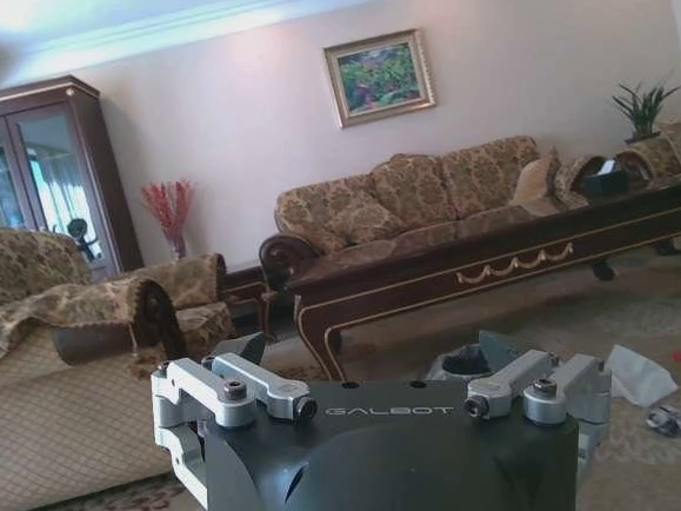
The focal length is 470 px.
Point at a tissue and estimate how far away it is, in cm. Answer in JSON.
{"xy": [635, 372], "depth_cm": 130.3}
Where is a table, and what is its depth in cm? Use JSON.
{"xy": [501, 257], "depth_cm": 172.5}
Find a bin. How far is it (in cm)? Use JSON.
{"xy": [465, 363], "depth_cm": 130.2}
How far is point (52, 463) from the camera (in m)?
1.413
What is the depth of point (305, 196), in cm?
345.5
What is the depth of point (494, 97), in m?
3.824
